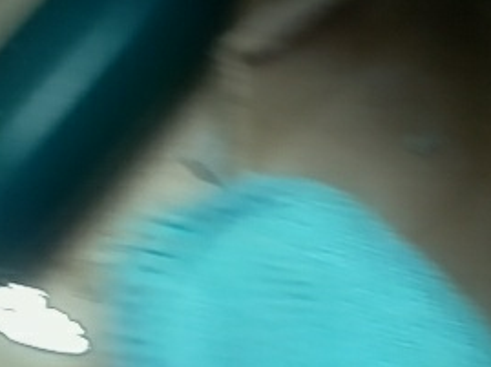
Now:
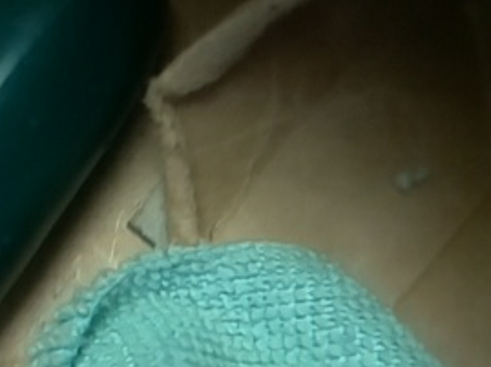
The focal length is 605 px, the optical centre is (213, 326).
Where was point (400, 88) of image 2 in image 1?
[422, 68]
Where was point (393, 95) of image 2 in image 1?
[416, 74]
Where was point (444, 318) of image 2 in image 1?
[441, 259]
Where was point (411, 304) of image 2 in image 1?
[416, 245]
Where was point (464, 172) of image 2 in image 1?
[467, 142]
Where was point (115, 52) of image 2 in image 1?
[210, 15]
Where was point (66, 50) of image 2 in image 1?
[177, 9]
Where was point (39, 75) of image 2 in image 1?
[156, 28]
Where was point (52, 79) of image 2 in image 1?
[164, 32]
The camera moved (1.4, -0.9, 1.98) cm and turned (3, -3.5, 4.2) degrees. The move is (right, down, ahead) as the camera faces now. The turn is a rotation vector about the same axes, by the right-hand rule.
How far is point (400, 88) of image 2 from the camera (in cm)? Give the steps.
In image 1: (422, 68)
Lens distortion: too large to triangulate
Estimated depth ≈ 9.3 cm
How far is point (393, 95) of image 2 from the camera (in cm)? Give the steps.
In image 1: (416, 74)
Lens distortion: too large to triangulate
Estimated depth ≈ 9.3 cm
